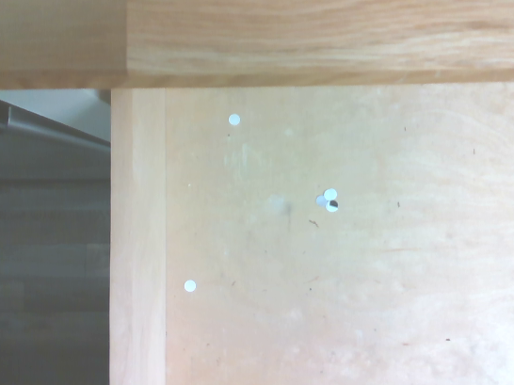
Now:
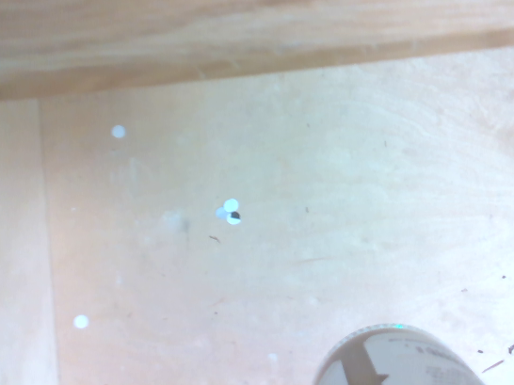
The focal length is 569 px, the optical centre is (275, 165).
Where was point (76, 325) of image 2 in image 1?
[185, 288]
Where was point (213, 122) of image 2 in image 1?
[320, 119]
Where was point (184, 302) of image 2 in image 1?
[282, 278]
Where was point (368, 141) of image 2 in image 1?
[458, 148]
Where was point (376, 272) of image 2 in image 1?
[456, 265]
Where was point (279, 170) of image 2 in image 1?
[376, 167]
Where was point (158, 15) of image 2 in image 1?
[384, 29]
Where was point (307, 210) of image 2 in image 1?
[398, 205]
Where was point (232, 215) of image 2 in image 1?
[330, 203]
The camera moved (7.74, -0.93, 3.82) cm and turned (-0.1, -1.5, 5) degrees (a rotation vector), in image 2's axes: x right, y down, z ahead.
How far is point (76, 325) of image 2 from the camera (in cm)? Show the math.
Match in image 1: (185, 288)
Lens distortion: small
Without the rotation = (185, 288) rotated by (0.1, 1.5, -5) degrees = (211, 293)
Parallax in x = 211 - 76 = 135 px
Pixels from centre = 211 - 275 = -64 px
Depth = (focal length × move right - pixels from centre × move ahead) / parallax = (569 × 7.74 - (-64) × 3.82) / 135 = (4404.06 - (-244.48)) / 135 = 4648.54 / 135 = 34.4 cm
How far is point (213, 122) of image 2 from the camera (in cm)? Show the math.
Match in image 1: (320, 119)
Lens distortion: small
Without the rotation = (320, 119) rotated by (0.1, 1.5, -5) degrees = (331, 113)
Parallax in x = 331 - 213 = 118 px
Pixels from centre = 331 - 275 = 56 px
Depth = (focal length × move right - pixels from centre × move ahead) / parallax = (569 × 7.74 - 56 × 3.82) / 118 = (4404.06 - 213.92) / 118 = 4190.14 / 118 = 35.5 cm
